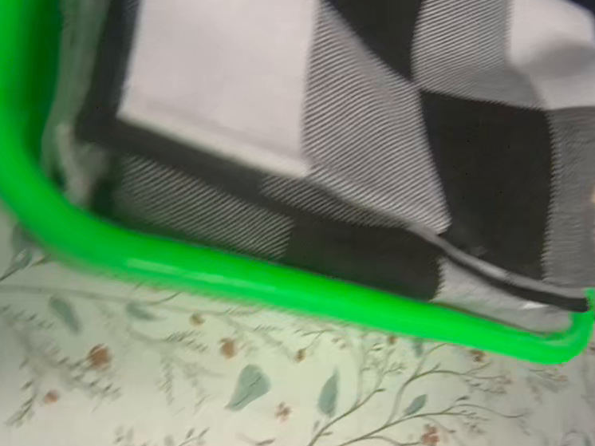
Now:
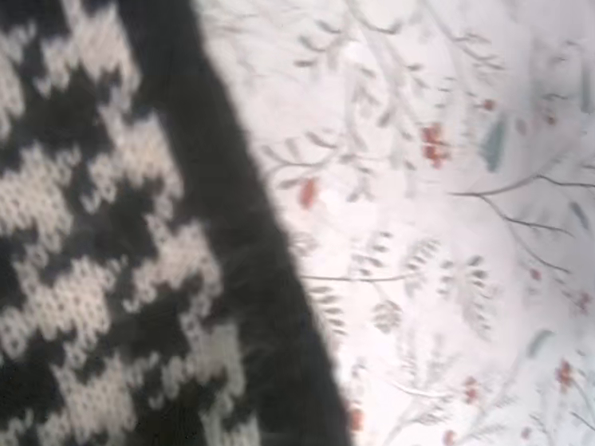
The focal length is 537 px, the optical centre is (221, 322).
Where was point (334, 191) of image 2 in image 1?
out of view
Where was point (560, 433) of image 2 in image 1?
out of view
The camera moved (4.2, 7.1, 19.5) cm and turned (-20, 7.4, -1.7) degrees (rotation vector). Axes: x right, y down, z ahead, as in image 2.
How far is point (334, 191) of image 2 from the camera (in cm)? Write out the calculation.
In image 1: out of view, so can't triangulate
Estimated depth ≈ 19.1 cm
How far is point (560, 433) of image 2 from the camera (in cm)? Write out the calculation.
In image 1: out of view, so can't triangulate
Estimated depth ≈ 29.9 cm
